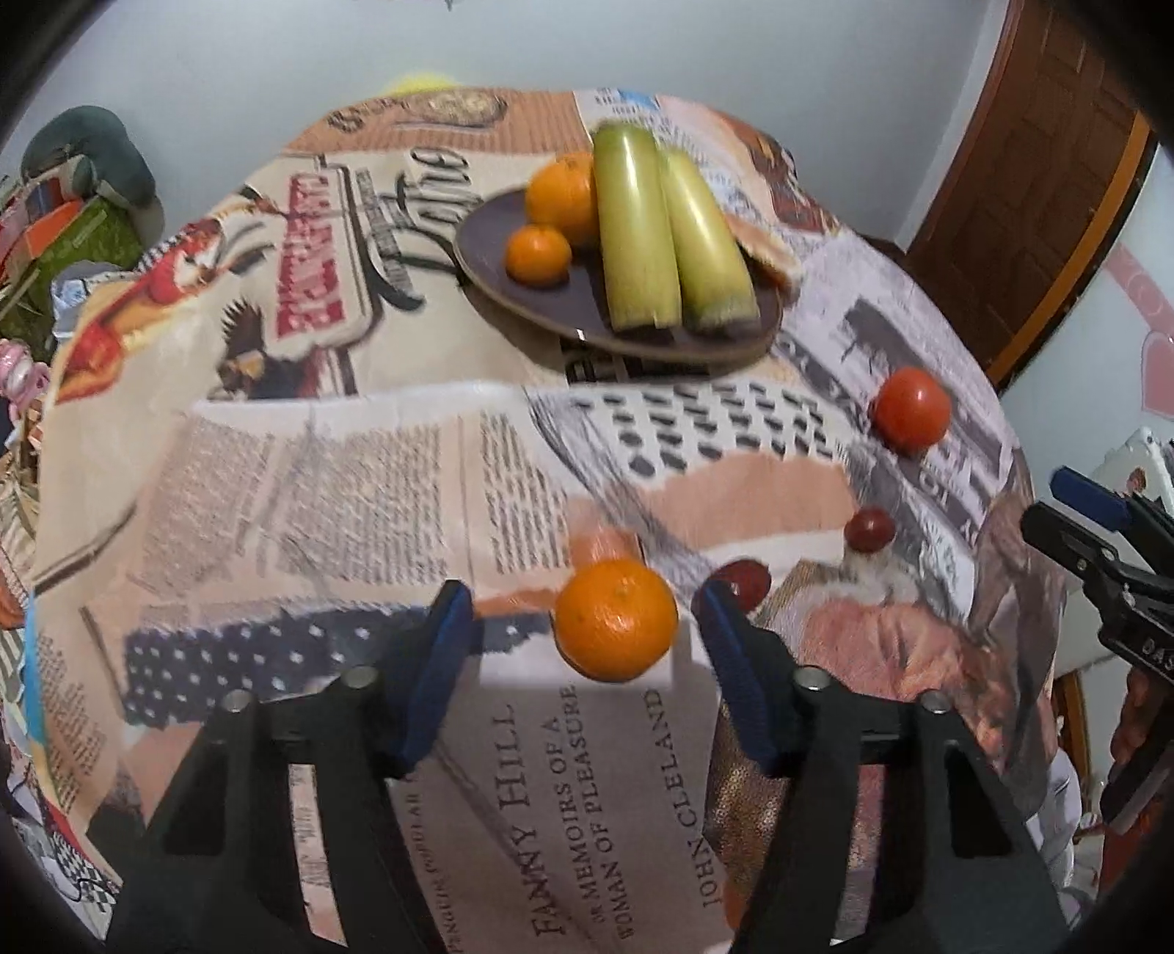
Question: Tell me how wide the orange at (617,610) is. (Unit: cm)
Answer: 3.7 cm.

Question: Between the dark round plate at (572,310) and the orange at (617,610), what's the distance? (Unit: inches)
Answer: 6.0 in.

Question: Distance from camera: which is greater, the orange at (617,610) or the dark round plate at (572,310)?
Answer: The dark round plate.

